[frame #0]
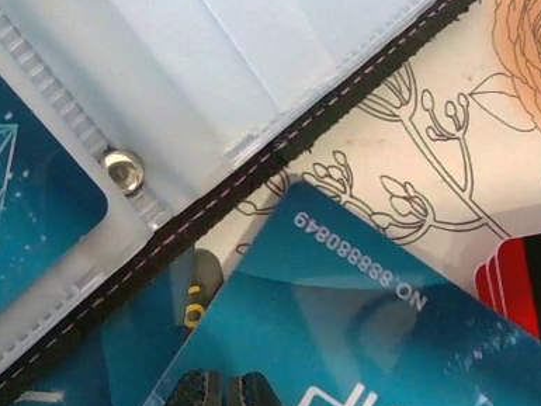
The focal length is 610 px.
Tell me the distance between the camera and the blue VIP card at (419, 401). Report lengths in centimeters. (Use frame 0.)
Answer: The camera is 10.5 cm from the blue VIP card at (419, 401).
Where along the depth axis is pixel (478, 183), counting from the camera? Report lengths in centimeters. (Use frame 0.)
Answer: Approximately 12.1 cm.
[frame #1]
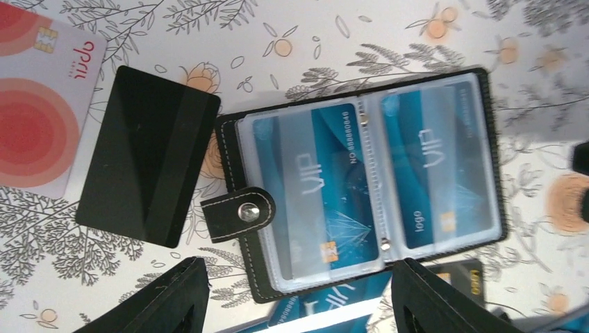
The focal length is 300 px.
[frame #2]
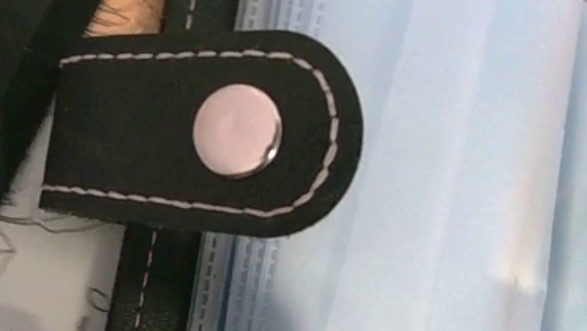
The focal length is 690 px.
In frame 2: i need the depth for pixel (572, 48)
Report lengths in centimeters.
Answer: That's 13.0 cm.
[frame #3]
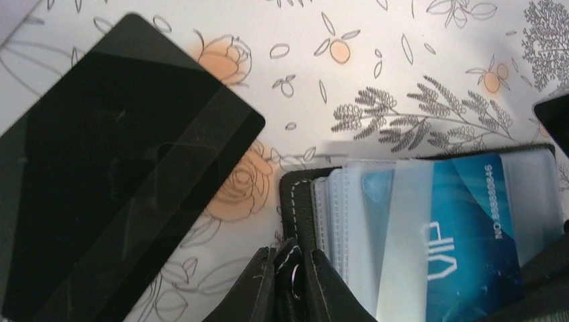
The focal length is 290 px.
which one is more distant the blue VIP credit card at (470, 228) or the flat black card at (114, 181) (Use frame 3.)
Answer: The blue VIP credit card is further away.
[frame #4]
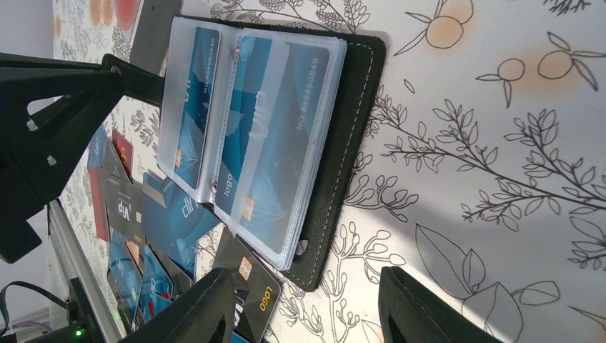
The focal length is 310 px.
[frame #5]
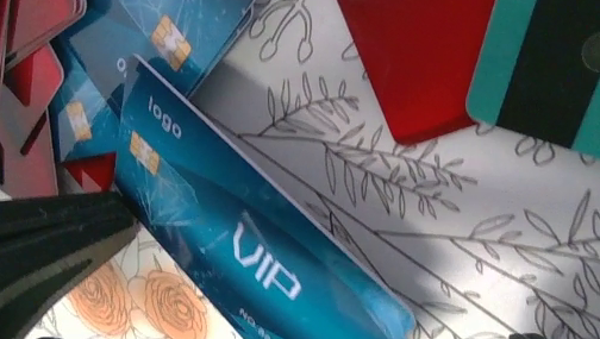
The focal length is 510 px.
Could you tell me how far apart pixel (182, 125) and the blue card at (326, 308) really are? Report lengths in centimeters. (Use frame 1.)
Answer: Close to 13.0 cm.
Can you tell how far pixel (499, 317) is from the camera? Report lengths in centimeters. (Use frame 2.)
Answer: Its depth is about 12.4 cm.
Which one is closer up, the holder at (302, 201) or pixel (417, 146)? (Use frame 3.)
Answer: That would be the holder at (302, 201).
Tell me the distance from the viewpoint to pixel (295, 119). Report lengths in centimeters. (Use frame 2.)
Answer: The depth is 7.3 cm.
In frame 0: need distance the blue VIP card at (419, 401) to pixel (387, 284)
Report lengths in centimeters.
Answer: That's roughly 2.0 cm.
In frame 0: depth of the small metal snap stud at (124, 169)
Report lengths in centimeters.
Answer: Estimated at 8.8 cm.
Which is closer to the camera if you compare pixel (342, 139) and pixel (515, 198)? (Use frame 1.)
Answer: Pixel (342, 139) is closer.
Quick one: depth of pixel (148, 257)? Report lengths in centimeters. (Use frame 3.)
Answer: Roughly 8.5 cm.
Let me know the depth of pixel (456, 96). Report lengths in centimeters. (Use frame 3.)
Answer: Somewhere near 13.6 cm.
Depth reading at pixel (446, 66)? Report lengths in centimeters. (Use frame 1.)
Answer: It's roughly 17.3 cm from the lens.
